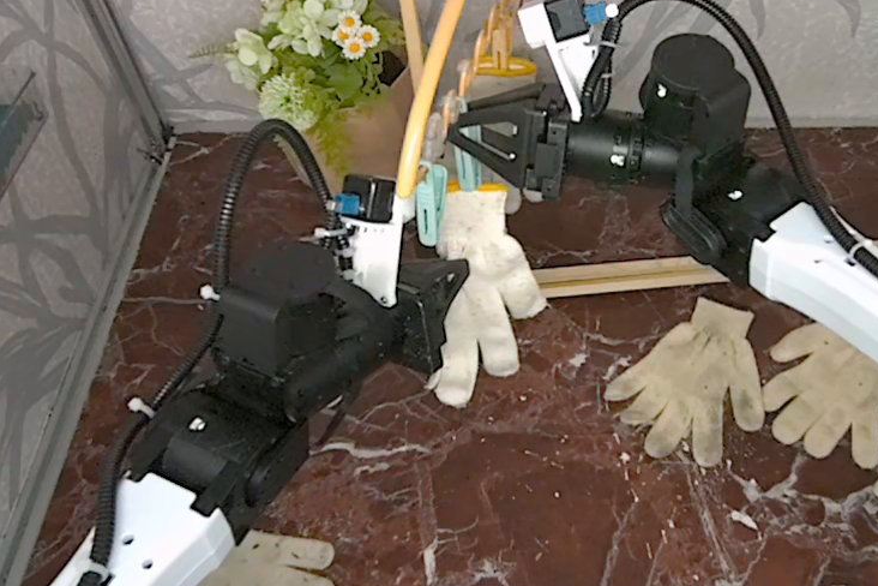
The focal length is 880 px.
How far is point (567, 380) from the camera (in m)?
0.985
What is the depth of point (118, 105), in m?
1.183
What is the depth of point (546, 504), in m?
0.895
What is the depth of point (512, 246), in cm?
72.9
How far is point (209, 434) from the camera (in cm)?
52.6
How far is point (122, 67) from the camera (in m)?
1.139
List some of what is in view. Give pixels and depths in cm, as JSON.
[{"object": "white glove", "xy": [679, 388], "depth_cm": 97.1}]
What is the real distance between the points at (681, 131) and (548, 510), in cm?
46.4
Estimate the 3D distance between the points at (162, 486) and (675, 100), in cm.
39.6
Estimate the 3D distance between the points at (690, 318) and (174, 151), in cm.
73.5
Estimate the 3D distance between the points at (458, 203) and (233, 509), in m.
0.300
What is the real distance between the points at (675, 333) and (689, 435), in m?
0.123
